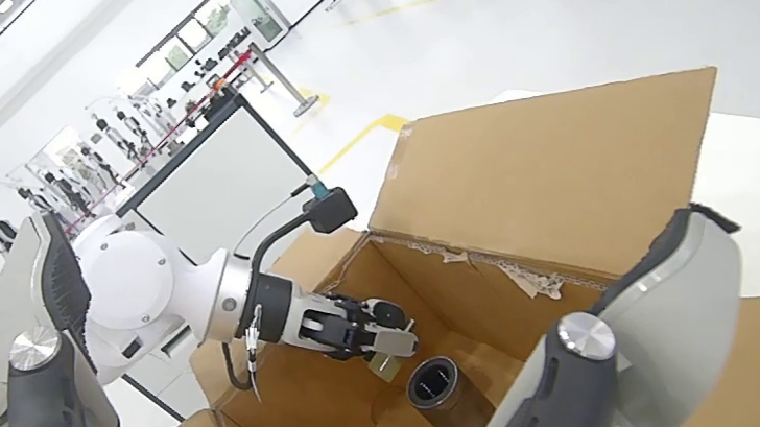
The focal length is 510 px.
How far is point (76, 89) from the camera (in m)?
6.079
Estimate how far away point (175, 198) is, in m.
1.187
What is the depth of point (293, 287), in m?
0.443
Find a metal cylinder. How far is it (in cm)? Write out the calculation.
Position in the image: (442, 390)
Edges: (432, 425), (474, 383)
Apparent span = √((474 - 432)² + (425 - 383)²) = 59 px
Actual span ≈ 4.9 cm
Distance = focal length × actual span / apparent span = 510 × 4.9 / 59 = 42.4 cm
